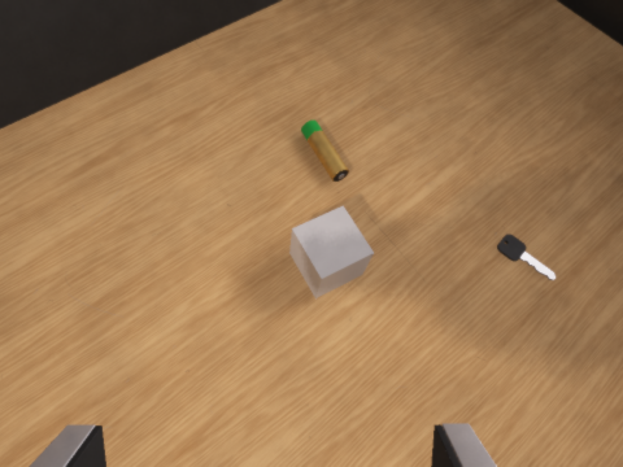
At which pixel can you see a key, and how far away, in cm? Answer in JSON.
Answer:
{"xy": [518, 252], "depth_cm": 39.8}

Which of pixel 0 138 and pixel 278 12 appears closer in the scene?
pixel 0 138

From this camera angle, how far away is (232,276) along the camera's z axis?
0.368m

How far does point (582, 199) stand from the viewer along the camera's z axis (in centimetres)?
43.5

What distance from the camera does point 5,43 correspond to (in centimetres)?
56.5

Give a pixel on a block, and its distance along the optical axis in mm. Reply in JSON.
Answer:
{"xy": [330, 251], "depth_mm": 334}

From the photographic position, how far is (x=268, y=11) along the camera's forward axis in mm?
520

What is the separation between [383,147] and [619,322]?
0.264 meters

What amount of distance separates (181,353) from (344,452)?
142mm

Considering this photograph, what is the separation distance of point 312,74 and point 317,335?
288 mm

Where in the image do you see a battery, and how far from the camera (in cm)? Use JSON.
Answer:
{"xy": [325, 151], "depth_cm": 41.3}

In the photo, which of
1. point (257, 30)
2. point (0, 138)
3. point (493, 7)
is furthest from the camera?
point (493, 7)

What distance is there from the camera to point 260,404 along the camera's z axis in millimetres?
325

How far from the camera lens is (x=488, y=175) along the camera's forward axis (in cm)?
43.8

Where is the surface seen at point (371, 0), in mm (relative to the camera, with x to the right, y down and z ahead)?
(76, -291, 545)

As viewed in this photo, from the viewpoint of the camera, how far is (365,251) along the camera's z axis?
1.105 ft

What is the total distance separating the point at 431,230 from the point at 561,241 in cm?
12.5

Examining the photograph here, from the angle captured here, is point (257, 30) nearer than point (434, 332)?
No

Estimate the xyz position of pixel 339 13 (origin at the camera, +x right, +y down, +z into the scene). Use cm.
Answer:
(3.4, -26.7, 52.9)

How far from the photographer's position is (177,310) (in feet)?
1.151
